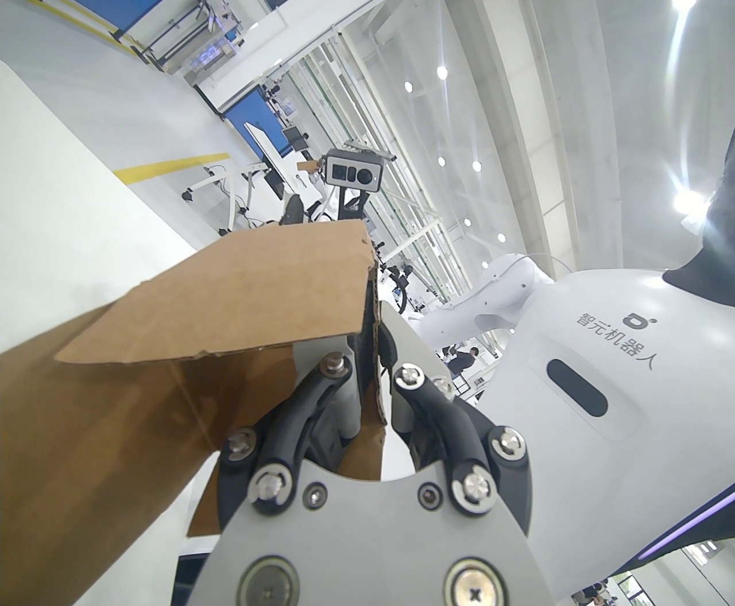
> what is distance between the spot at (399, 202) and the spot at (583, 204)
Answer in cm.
346.1 cm.
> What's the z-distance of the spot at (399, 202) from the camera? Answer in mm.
6169 mm.
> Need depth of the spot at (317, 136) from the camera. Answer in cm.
566.7 cm.
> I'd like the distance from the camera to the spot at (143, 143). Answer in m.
2.065 m.
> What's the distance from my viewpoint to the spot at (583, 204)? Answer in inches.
157.3 in.
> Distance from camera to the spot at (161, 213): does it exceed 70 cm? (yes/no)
Yes.
